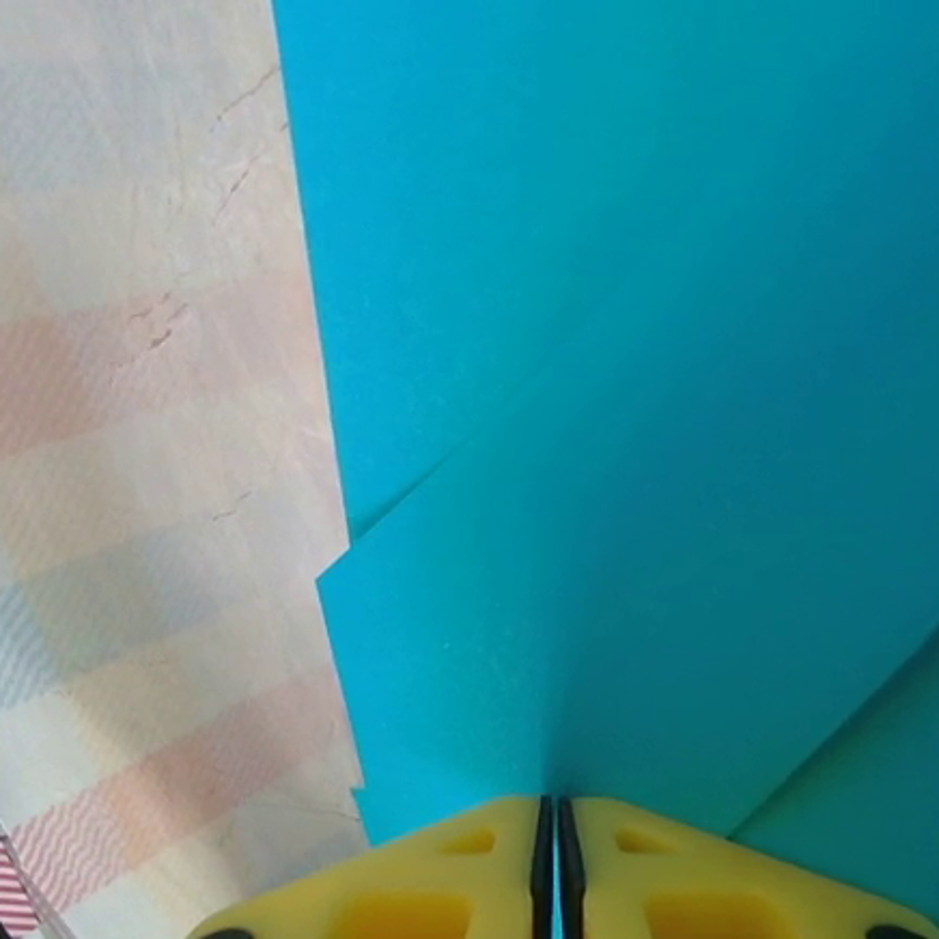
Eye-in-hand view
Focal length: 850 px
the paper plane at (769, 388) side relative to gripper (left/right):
right
